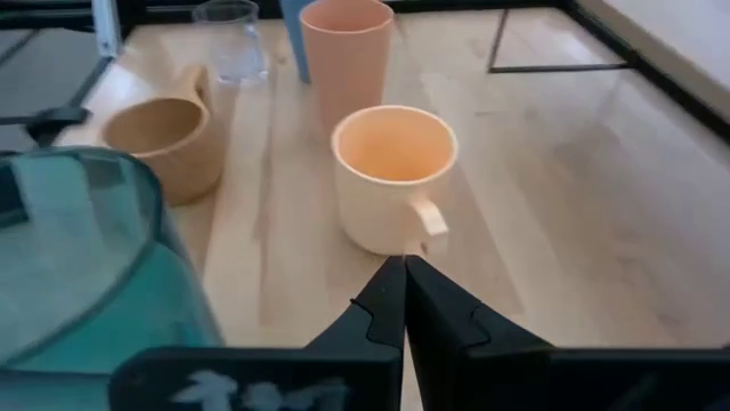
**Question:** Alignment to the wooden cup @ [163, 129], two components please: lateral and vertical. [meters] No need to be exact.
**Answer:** 0.20 m left, 0.00 m up

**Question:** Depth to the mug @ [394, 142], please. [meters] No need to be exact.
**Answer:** about 0.29 m

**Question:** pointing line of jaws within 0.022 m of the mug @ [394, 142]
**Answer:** yes

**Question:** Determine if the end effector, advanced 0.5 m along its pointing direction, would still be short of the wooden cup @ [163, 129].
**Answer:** no

